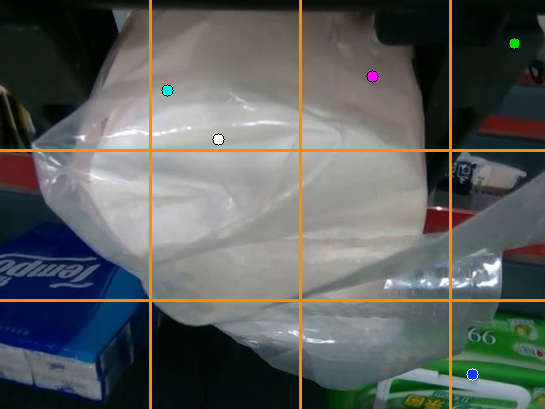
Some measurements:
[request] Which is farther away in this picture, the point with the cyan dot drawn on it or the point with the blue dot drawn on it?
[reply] The point with the blue dot drawn on it.
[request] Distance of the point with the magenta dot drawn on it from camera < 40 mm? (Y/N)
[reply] N.
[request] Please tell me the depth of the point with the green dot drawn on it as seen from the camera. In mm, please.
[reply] 65 mm.
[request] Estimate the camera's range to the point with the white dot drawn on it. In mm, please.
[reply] 75 mm.
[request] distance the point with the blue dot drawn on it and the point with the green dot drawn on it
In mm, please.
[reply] 305 mm.
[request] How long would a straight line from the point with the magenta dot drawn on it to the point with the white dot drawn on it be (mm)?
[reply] 34 mm.
